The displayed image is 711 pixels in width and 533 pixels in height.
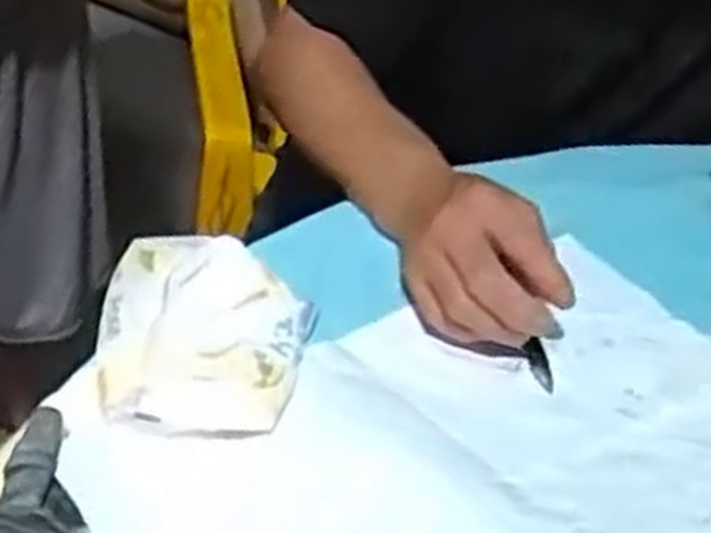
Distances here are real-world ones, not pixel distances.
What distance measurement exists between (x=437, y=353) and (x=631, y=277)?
0.611 ft

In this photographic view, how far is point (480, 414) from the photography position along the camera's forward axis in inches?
26.94

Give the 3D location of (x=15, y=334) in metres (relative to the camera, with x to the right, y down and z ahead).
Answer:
(-0.359, 0.072, 1.201)

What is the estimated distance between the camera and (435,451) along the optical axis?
2.138ft

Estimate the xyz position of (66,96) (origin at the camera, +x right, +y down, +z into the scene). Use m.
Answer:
(-0.255, -0.151, 1.002)

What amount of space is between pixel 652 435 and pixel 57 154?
60.0cm

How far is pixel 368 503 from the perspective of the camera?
2.010 ft

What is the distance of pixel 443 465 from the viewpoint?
0.642m

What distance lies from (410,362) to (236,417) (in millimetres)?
131

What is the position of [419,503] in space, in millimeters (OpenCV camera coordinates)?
(33, 124, 609)

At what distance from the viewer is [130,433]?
64.6cm

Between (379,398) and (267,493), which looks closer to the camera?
(267,493)

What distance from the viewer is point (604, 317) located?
787 mm

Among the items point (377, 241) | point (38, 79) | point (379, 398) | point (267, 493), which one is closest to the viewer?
point (267, 493)

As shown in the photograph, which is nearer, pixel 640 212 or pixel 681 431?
pixel 681 431

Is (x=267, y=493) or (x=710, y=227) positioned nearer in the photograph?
(x=267, y=493)

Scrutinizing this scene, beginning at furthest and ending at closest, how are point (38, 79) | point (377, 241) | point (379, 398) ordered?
point (38, 79) → point (377, 241) → point (379, 398)

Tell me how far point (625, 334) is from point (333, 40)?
1.067 ft

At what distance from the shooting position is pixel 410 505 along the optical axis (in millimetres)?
610

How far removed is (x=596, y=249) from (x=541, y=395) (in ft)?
0.616

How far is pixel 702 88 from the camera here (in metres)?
1.143

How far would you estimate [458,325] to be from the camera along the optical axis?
70.4 cm

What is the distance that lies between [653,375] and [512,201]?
0.477ft
